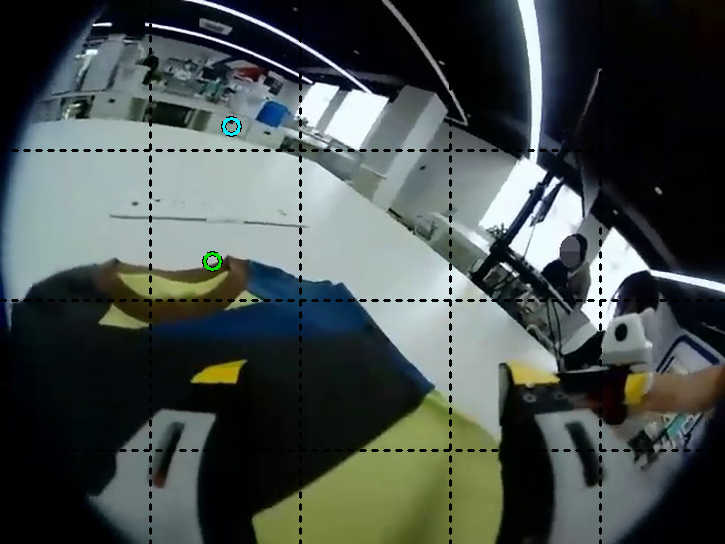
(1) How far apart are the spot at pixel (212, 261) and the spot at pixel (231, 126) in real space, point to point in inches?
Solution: Around 83.1 inches.
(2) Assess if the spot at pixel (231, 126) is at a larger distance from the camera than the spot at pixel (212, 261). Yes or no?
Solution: Yes.
